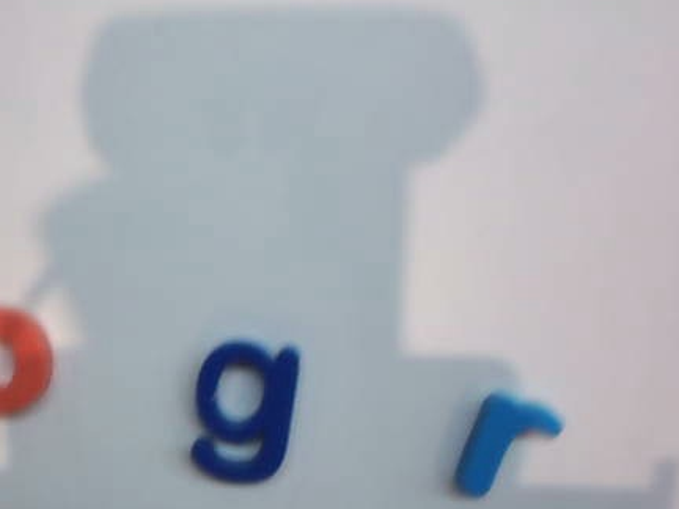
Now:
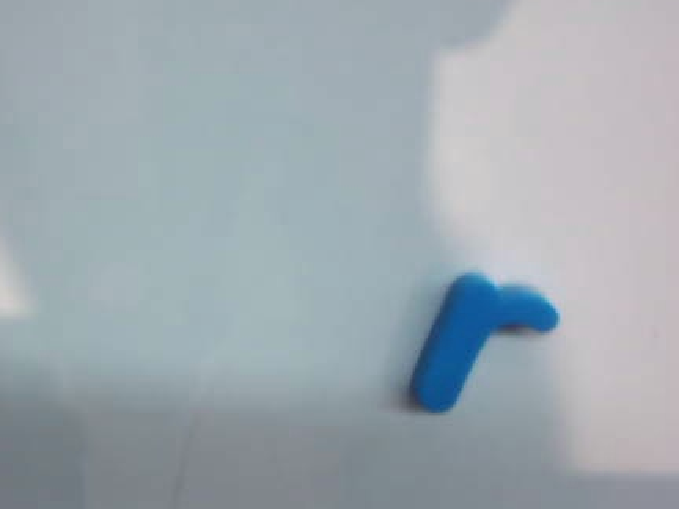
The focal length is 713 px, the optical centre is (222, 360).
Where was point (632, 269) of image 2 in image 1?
[615, 394]
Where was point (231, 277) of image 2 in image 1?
[325, 390]
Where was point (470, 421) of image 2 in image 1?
[501, 505]
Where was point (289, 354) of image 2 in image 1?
[365, 448]
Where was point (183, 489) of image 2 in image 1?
out of view
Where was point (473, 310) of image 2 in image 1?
[502, 419]
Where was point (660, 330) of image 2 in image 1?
[639, 440]
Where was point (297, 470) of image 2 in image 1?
out of view
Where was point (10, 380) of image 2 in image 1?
[157, 462]
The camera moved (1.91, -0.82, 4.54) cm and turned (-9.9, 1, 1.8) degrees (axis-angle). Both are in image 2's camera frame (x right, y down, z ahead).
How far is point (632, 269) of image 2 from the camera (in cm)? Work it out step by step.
Same point in image 1: (615, 394)
Lens distortion: small
With the camera's turn undone = (615, 394) rotated by (9.9, -1, -1.8) degrees = (601, 258)
Disparity in x = 601 - 632 = -31 px
Pixels from centre = 601 - 222 = 379 px
Depth = (focal length × move right - pixels from centre × move ahead) / disparity = (713 × 1.91 - 379 × 4.54) / (-31) = (1361.83 - 1720.66) / (-31) = -358.83 / (-31) = 11.6 cm
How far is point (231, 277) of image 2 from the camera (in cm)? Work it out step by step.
Same point in image 1: (325, 390)
Lens distortion: small
With the camera's turn undone = (325, 390) rotated by (9.9, -1, -1.8) degrees = (312, 263)
Disparity in x = 312 - 231 = 81 px
Pixels from centre = 312 - 222 = 90 px
Depth = (focal length × move right - pixels from centre × move ahead) / disparity = (713 × 1.91 - 90 × 4.54) / 81 = (1361.83 - 408.6) / 81 = 953.23 / 81 = 11.8 cm
